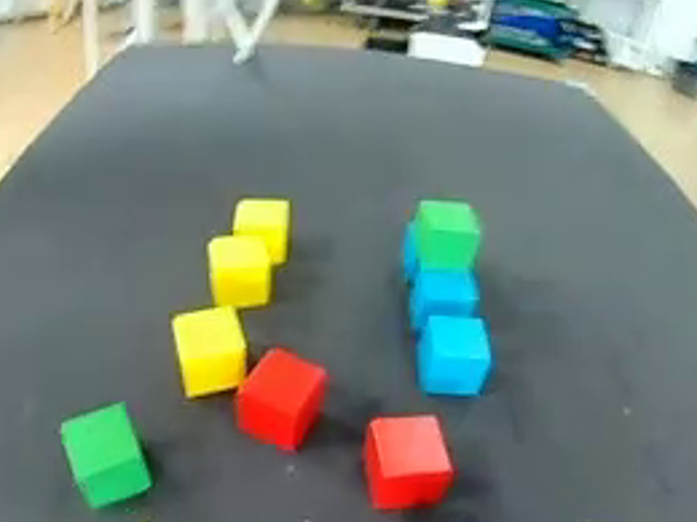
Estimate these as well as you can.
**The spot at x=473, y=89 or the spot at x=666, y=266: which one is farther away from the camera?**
The spot at x=473, y=89 sits farther back.

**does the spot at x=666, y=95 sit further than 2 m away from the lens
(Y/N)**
Y

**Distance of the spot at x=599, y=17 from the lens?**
Somewhere near 4.21 m.

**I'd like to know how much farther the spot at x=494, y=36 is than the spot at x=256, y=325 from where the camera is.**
Close to 3.56 m.

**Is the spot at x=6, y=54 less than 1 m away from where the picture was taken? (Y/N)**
N

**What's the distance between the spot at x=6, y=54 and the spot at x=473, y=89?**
I'd say 3.65 m.

